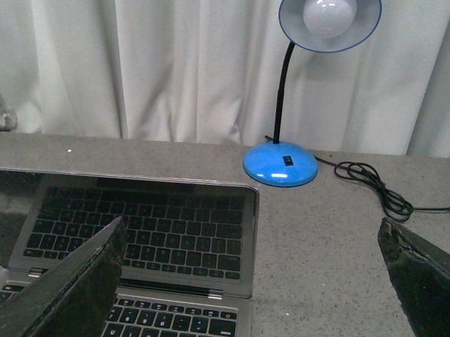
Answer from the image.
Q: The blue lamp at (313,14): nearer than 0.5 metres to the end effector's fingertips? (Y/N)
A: Y
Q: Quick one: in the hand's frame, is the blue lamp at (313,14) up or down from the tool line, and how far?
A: 0.034 metres up
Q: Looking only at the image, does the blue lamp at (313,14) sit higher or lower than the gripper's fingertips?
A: higher
